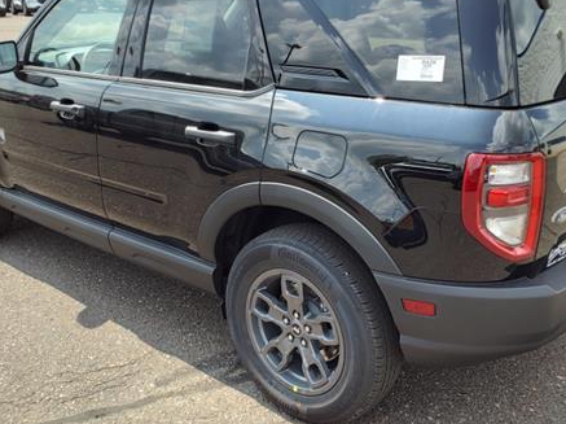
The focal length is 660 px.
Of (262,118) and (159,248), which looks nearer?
(262,118)

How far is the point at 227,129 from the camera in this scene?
105 inches

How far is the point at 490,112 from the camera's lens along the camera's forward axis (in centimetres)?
208

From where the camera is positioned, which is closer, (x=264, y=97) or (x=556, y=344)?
(x=264, y=97)

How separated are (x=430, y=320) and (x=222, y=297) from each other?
3.73ft

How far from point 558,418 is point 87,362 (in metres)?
2.10

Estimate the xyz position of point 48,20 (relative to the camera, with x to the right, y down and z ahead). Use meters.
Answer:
(-1.33, -1.09, 3.71)

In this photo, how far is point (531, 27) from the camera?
7.05ft

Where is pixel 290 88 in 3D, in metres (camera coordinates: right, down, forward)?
(0.03, -0.48, 2.54)

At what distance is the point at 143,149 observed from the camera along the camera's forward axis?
9.94ft

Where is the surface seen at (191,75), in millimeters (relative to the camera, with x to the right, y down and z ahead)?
(-410, -607, 2921)

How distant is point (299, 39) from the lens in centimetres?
252

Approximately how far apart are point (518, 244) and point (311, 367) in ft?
3.32

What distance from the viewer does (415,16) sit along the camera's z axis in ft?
7.33

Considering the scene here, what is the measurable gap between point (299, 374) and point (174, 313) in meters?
1.06

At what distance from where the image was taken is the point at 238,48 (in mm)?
2744

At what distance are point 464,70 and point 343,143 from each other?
475mm

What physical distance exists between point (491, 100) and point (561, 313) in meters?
0.77

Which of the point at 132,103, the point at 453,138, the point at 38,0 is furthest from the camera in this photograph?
the point at 38,0

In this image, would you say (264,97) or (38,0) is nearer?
(264,97)

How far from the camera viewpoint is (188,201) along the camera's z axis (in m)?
2.92

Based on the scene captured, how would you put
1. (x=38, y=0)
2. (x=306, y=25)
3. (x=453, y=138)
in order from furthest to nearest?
1. (x=38, y=0)
2. (x=306, y=25)
3. (x=453, y=138)

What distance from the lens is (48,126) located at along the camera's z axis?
11.6 feet
